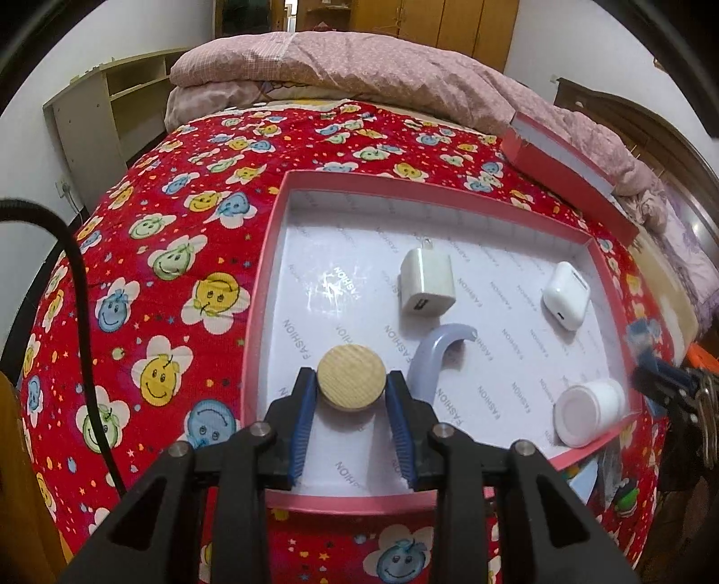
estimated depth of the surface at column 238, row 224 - 6.5 in
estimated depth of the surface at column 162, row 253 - 5.8 in
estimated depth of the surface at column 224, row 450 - 2.7 in
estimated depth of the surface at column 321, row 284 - 6.0 in
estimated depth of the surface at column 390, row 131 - 13.5 in
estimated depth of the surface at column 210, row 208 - 7.2 in
